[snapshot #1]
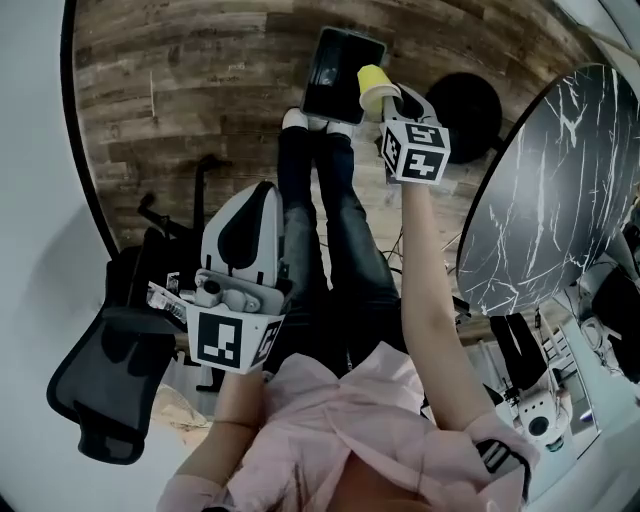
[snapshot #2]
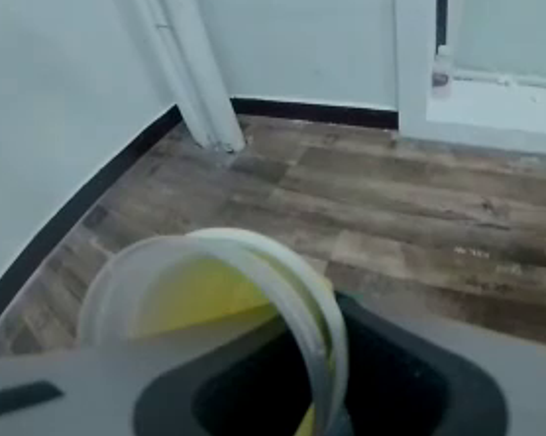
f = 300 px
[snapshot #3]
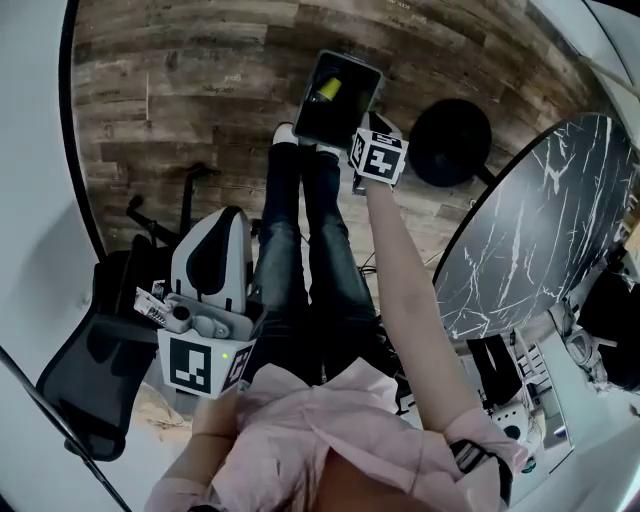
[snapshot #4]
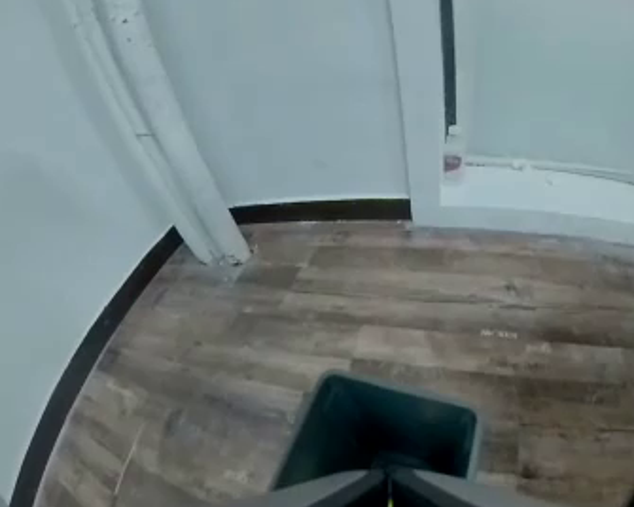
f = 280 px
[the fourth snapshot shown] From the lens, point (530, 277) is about 62.1 cm away.
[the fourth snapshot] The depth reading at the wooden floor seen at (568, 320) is 49.0 cm.
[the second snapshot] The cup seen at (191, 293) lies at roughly 12.3 cm from the camera.
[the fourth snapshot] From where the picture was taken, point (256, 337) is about 75.7 cm away.
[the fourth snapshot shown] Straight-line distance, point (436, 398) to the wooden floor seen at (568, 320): 53.4 cm.
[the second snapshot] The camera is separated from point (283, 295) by 9.0 cm.
